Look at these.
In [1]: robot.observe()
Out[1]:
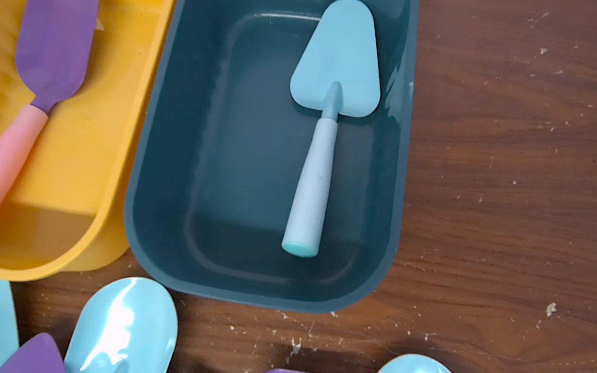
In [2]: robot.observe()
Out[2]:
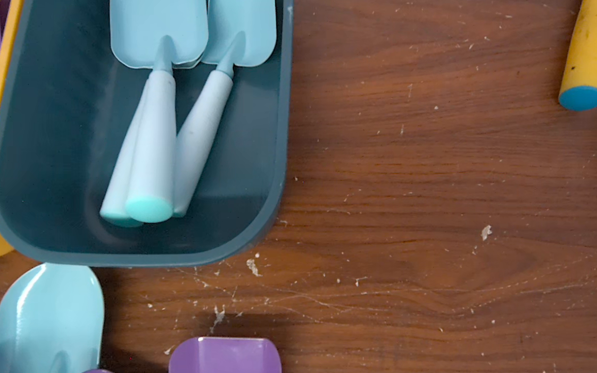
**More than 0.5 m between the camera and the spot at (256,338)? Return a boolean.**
False

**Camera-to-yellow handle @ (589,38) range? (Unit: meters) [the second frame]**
0.258

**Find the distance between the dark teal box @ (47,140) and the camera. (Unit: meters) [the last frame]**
0.226

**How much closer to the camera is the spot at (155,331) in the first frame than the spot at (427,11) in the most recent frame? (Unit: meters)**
0.055

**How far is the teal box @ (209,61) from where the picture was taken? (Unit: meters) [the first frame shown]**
0.294

